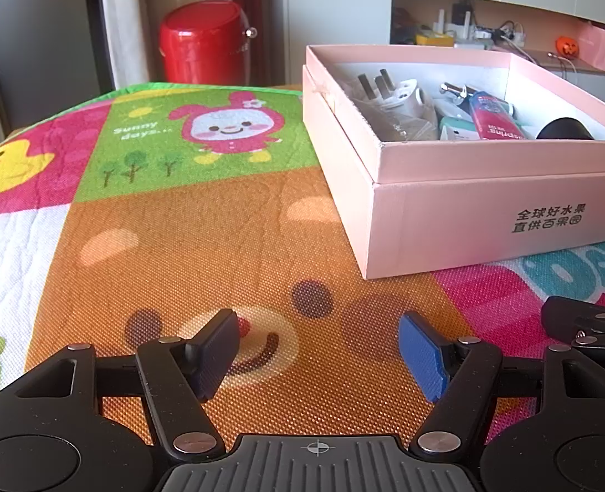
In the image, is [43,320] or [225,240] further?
[225,240]

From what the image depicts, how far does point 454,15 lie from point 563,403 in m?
2.289

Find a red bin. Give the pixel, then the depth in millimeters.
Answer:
(204, 41), 973 millimeters

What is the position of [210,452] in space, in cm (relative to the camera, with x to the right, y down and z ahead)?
(-1.5, 3.4, 6.1)

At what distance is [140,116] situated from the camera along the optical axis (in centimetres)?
36.7

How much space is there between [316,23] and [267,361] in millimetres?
1606

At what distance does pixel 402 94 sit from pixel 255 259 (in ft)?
0.537

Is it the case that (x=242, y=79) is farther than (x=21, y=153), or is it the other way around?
(x=242, y=79)

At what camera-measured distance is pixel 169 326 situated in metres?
0.173

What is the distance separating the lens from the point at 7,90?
36.24 inches

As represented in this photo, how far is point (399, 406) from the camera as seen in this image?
0.141 metres

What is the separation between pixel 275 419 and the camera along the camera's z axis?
5.50 inches

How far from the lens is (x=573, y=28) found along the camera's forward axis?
6.349 ft

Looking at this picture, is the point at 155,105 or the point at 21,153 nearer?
the point at 21,153

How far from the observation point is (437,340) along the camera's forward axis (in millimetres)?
107

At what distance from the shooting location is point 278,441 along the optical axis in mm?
63

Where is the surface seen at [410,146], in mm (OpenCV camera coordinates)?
(42, -38, 154)

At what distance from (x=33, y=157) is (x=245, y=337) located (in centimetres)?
28.4
